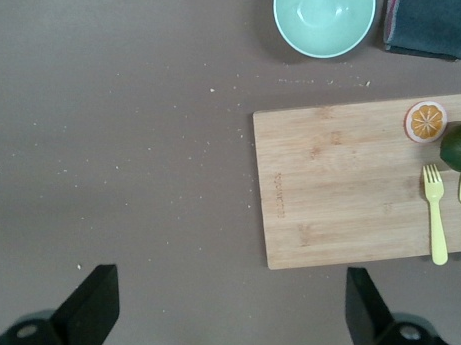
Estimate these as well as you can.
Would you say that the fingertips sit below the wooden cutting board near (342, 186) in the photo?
yes
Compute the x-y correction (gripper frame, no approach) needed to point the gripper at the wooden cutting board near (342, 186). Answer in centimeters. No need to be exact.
right 13, down 6
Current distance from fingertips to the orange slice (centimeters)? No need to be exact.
44
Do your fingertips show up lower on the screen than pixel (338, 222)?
yes
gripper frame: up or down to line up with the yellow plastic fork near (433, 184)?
down
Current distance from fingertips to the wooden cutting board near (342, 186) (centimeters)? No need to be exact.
40
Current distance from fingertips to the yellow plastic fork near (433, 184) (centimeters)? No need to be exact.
45
